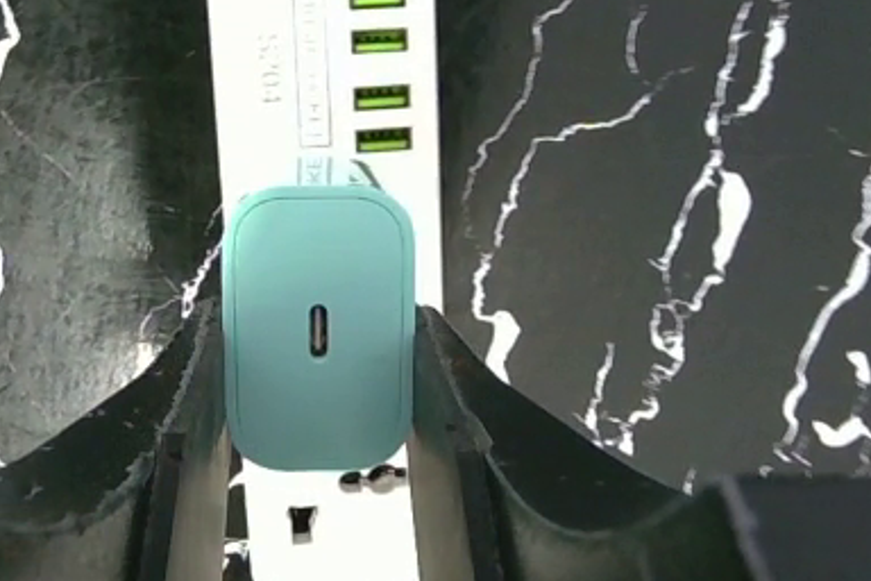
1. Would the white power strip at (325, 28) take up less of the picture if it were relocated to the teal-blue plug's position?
no
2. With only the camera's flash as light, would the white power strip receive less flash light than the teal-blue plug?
yes
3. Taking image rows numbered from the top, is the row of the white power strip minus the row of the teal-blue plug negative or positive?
negative
